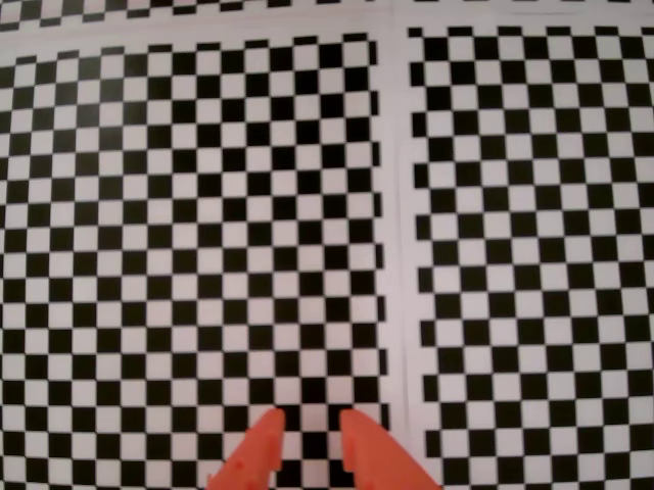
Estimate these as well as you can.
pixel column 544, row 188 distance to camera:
4.0 inches
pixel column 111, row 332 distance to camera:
4.1 inches
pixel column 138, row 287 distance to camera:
4.1 inches
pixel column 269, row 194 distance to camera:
4.1 inches
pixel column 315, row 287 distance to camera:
4.0 inches
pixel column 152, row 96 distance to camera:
4.1 inches
